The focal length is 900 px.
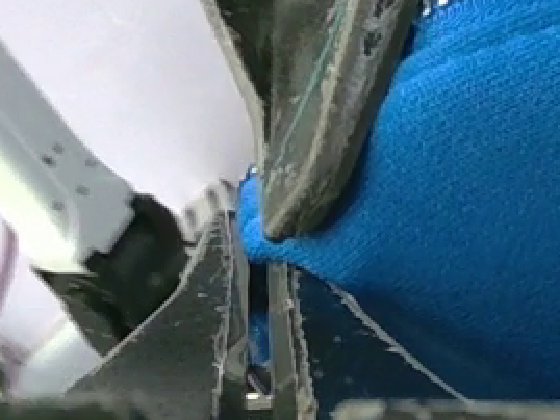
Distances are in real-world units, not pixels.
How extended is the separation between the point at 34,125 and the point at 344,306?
0.429 metres

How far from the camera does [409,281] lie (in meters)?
0.108

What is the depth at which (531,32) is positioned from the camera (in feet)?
0.325

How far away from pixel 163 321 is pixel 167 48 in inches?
30.92

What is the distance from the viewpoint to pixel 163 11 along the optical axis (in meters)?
0.845

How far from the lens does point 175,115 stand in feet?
2.923

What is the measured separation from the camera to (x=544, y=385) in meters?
0.110

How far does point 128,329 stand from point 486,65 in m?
0.486

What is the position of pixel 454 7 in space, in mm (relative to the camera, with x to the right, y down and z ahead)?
(22, -25, 111)

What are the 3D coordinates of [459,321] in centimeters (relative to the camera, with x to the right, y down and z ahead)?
(2.1, 1.3, 10.9)

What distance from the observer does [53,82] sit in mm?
854

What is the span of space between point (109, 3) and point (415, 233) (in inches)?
30.47

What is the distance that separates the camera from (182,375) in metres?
0.085

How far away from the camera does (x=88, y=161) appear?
0.535m

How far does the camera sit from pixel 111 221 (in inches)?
21.67

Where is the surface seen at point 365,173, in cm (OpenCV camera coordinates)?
(1.0, -0.4, 10.7)
